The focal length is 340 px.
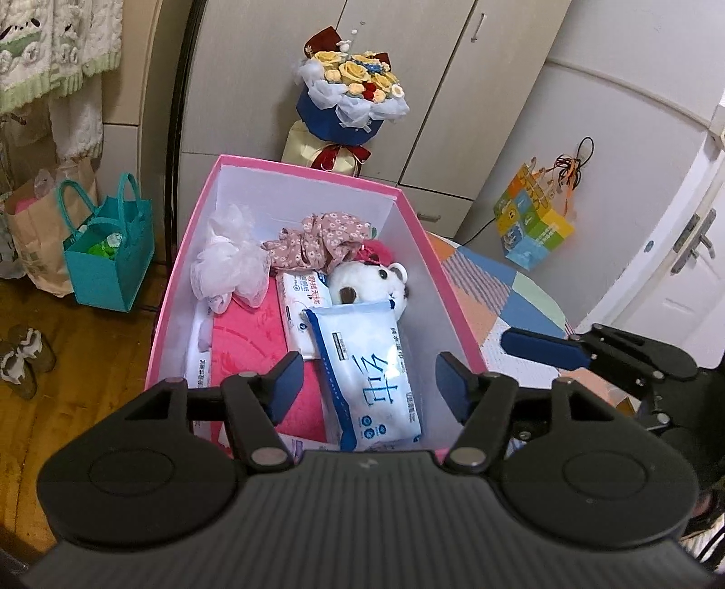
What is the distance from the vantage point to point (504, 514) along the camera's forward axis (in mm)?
43

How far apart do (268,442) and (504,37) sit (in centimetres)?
116.6

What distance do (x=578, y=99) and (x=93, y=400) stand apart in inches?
67.23

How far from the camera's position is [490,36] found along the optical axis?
2.580 ft

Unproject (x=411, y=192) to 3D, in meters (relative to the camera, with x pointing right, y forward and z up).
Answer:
(0.159, 1.141, 0.302)

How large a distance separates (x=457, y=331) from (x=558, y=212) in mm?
770

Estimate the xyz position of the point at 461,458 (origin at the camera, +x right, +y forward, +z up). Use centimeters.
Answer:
(1.9, 5.9, -3.6)

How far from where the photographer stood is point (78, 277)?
0.63 meters

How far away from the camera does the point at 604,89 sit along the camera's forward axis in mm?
691

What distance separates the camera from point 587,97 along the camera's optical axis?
761 millimetres

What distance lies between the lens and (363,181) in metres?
0.35

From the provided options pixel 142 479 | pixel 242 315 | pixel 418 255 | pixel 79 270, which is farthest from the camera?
pixel 79 270

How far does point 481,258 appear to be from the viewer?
59.3 cm

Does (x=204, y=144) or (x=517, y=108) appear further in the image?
(x=517, y=108)

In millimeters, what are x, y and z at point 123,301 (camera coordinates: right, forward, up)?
(-626, 712, -56)

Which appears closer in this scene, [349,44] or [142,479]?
[142,479]

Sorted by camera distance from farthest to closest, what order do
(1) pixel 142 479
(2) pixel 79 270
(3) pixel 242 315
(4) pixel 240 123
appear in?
(4) pixel 240 123, (2) pixel 79 270, (3) pixel 242 315, (1) pixel 142 479

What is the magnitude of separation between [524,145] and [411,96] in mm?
448

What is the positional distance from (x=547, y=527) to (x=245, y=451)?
60 mm

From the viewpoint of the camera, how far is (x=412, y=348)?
0.993ft

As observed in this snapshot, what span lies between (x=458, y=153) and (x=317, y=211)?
87.5 cm

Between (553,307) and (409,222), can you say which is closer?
(409,222)

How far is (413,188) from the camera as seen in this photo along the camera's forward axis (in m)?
1.13
